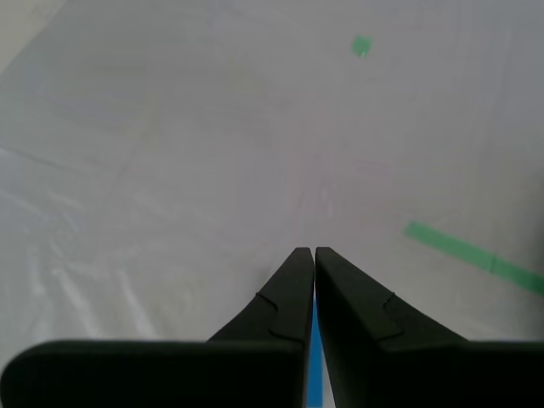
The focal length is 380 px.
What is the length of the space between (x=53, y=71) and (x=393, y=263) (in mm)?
384

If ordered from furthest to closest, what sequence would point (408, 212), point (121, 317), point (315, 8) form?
point (315, 8)
point (408, 212)
point (121, 317)

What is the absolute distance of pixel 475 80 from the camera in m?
0.427

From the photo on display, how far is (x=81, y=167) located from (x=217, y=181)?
0.126 meters

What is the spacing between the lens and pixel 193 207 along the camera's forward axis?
349mm

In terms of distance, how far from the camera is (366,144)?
38.7 centimetres

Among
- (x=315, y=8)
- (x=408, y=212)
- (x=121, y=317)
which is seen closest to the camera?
(x=121, y=317)

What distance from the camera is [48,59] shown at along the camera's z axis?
0.379 metres

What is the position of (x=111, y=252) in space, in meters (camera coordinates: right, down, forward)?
(-0.141, 0.042, 0.329)

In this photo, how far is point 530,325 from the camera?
0.346m

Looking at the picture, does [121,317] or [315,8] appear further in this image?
[315,8]

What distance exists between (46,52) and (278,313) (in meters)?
0.428

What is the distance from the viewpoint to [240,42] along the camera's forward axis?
410mm

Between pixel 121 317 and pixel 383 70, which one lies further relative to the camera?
pixel 383 70

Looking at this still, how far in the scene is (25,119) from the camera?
358 mm

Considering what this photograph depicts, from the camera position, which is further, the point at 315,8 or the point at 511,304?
the point at 315,8

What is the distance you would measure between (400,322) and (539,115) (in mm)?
473

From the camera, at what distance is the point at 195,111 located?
1.243 feet

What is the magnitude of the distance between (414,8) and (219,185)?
12.90 inches

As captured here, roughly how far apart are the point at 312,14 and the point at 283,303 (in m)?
0.435

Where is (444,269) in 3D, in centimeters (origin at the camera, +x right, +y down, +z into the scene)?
(16.4, 6.2, 35.4)

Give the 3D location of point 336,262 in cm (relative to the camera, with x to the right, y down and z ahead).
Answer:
(1.6, 1.5, 9.3)

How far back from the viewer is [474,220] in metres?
0.373
